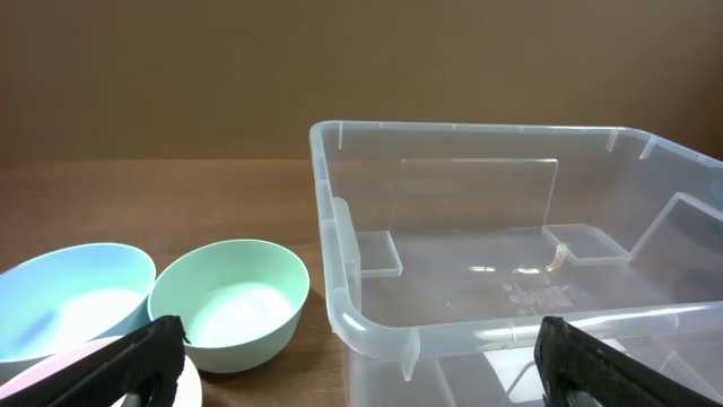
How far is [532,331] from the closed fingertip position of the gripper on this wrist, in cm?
6.9

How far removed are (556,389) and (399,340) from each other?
0.050m

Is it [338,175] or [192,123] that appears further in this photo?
[192,123]

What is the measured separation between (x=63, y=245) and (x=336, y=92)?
393 millimetres

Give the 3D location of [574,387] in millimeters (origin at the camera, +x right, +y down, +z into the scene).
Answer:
(47, 40, 80)

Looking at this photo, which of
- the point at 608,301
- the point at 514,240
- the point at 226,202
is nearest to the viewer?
the point at 608,301

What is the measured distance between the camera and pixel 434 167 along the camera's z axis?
0.392 metres

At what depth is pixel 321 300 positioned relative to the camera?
13.45 inches

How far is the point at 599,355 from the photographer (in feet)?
0.234

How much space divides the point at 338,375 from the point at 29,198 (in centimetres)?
46.3

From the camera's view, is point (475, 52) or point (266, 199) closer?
point (266, 199)

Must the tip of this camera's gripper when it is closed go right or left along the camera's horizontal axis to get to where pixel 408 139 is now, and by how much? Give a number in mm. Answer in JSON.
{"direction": "right", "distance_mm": 47}

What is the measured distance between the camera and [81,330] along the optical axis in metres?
0.292

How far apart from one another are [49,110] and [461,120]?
622 millimetres

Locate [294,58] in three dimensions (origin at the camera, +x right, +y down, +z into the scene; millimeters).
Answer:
(-98, -211, 527)

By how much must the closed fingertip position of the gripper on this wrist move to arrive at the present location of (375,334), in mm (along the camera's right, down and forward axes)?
(5, 11, 31)

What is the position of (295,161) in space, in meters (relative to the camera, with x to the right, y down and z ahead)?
(-0.111, -0.072, 0.608)

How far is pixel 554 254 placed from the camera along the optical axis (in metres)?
0.422

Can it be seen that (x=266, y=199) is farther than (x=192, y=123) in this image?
No

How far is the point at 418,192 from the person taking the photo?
0.404m

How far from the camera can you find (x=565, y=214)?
0.446 meters

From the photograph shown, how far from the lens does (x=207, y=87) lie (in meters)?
0.533

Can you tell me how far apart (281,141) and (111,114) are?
24.8 cm

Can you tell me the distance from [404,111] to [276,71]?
0.208m

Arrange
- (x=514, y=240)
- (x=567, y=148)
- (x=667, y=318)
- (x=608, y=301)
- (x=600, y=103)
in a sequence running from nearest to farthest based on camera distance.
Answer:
1. (x=667, y=318)
2. (x=608, y=301)
3. (x=567, y=148)
4. (x=514, y=240)
5. (x=600, y=103)

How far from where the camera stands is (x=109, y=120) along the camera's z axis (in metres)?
0.538

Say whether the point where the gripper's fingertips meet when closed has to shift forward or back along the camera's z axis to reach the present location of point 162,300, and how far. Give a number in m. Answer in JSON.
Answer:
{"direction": "forward", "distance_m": 0.181}
